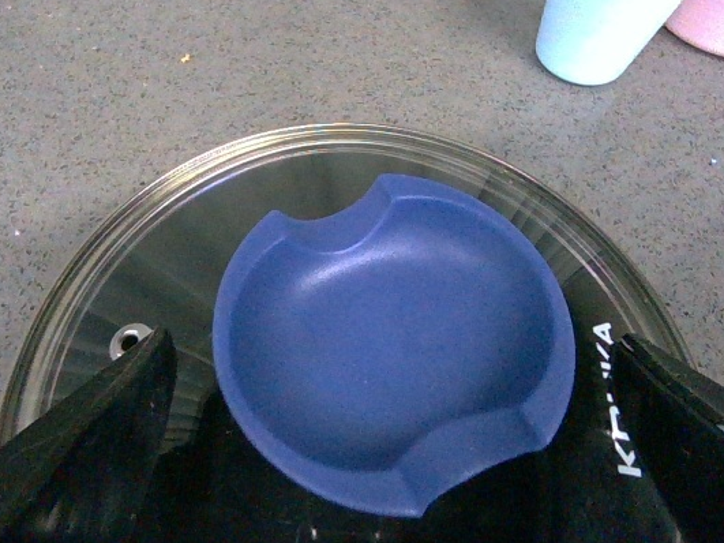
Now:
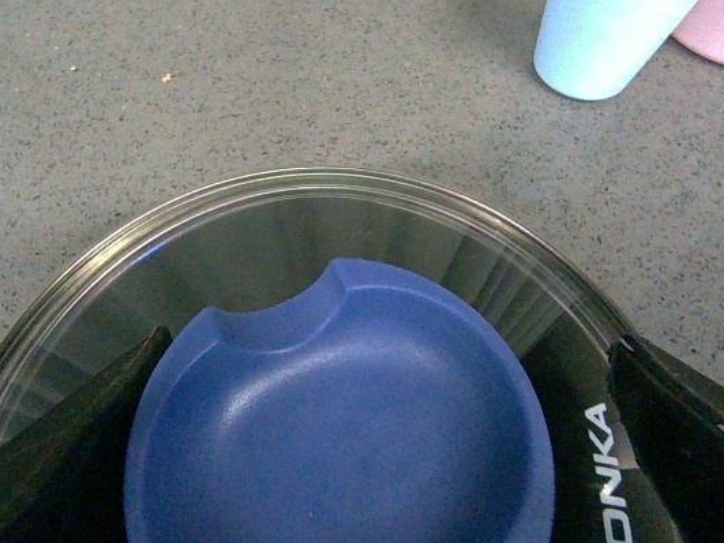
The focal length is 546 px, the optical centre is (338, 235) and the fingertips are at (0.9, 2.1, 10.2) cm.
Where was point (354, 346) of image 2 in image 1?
[401, 247]
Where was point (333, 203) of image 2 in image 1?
[353, 157]
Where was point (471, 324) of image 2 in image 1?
[504, 231]
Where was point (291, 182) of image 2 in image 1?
[318, 137]
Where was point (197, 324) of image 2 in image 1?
[261, 224]
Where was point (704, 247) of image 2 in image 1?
[696, 221]
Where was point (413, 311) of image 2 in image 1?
[453, 219]
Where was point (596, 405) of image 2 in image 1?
[600, 323]
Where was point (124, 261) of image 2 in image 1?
[159, 212]
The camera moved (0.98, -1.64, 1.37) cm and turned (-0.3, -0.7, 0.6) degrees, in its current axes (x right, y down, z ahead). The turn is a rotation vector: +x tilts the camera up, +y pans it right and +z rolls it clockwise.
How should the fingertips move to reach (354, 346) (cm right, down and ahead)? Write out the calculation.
In image 1: (401, 247)
Lens distortion: small
Without the rotation = (401, 247) rotated by (0.3, 0.7, -0.6) degrees = (408, 243)
Shift in y = 243 − 346 = -103 px
Pixels from centre = 243 − 235 = 8 px
Depth = (focal length × move down − pixels from centre × move ahead) / shift = (546 × (-1.64) − 8 × 1.37) / (-103) = (-895.44 − 10.96) / (-103) = -906.4 / (-103) = 8.8 cm
Right of the camera = (x − centre x) × depth / focal length = (354 − 338) × 8.8 / 546 = 0.3 cm
Down from the camera = (y − centre y) × depth / focal length = (346 − 235) × 8.8 / 546 = 1.8 cm
Offset = (right, down, depth) − fingertips = (0.3, 1.8, 8.8) − (0.9, 2.1, 10.2) = (-0.6, -0.3, -1.4) cm
Between the fingers? yes
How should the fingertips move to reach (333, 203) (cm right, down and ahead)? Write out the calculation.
In image 1: (353, 157)
Lens distortion: small
Without the rotation = (353, 157) rotated by (0.3, 0.7, -0.6) degrees = (359, 154)
Shift in y = 154 − 203 = -49 px
Pixels from centre = 154 − 235 = -81 px
Depth = (focal length × move down − pixels from centre × move ahead) / shift = (546 × (-1.64) − (-81) × 1.37) / (-49) = (-895.44 − (-110.97)) / (-49) = -784.47 / (-49) = 16.0 cm
Right of the camera = (x − centre x) × depth / focal length = (333 − 338) × 16.0 / 546 = -0.1 cm
Down from the camera = (y − centre y) × depth / focal length = (203 − 235) × 16.0 / 546 = -0.9 cm
Offset = (right, down, depth) − fingertips = (-0.1, -0.9, 16.0) − (0.9, 2.1, 10.2) = (-1.0, -3.0, 5.8) cm
Between the fingers? no
